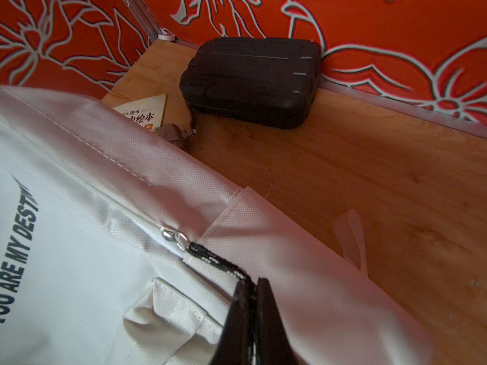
[INFO] object width the ribbed matt black plastic case: 14.3 centimeters.
[INFO] depth at the ribbed matt black plastic case: 35.7 centimeters.
